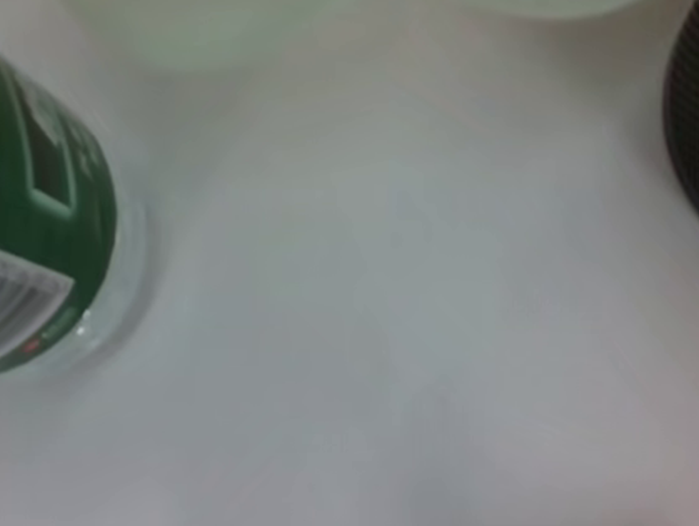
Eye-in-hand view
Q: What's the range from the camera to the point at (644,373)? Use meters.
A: 0.200
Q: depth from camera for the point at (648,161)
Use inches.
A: 8.2
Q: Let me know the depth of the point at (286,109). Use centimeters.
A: 22.0
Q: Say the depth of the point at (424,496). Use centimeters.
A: 20.1
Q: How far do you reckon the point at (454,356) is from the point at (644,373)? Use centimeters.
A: 3.6
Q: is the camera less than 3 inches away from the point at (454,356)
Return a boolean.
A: false
